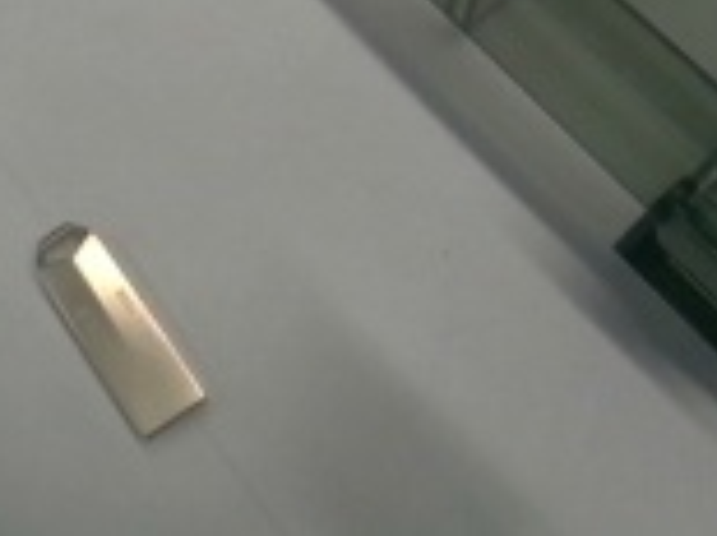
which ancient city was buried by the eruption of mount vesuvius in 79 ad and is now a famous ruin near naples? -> that was pompeii.
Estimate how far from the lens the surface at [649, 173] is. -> 15.9 cm
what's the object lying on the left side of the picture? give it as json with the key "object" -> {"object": "usb flash drive"}
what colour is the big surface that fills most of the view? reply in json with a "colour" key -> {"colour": "grey"}
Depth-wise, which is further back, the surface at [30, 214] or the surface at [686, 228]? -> the surface at [30, 214]
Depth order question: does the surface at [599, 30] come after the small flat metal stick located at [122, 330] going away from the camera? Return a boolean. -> false
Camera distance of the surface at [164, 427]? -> 16.1 cm
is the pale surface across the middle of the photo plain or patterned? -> mostly plain, with soft shadows
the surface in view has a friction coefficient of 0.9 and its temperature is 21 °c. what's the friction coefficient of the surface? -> the surface's friction coefficient is 0.9.
